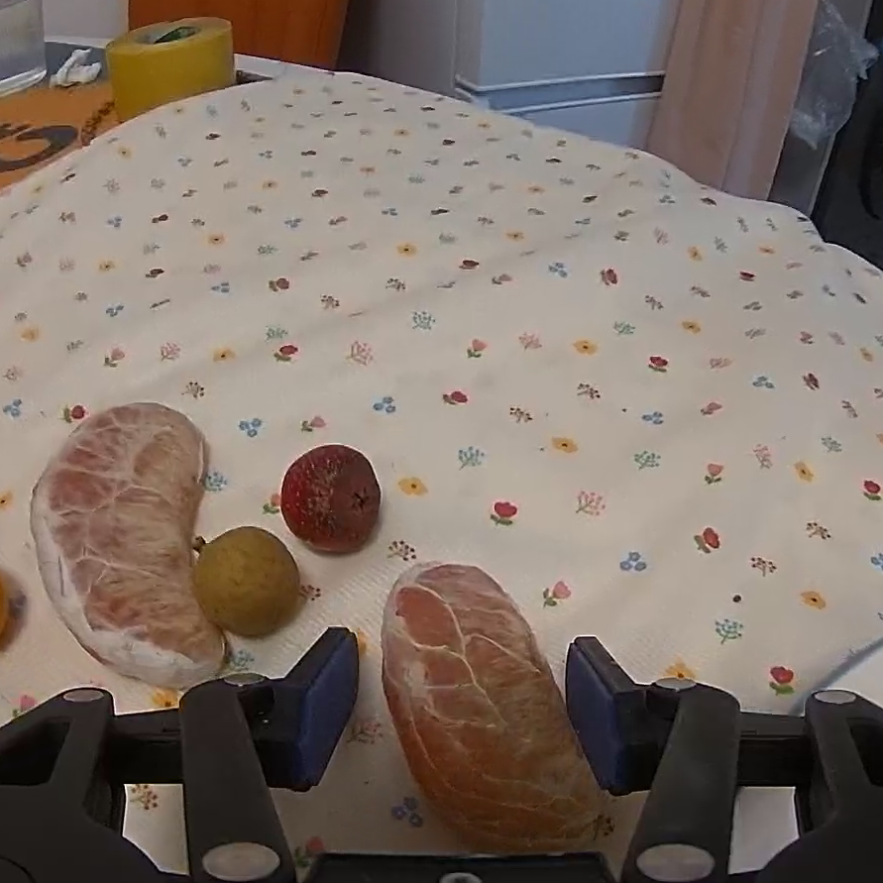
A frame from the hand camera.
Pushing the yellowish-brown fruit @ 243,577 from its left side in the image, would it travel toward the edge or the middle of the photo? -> the middle
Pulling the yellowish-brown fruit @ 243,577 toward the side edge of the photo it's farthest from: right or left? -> right
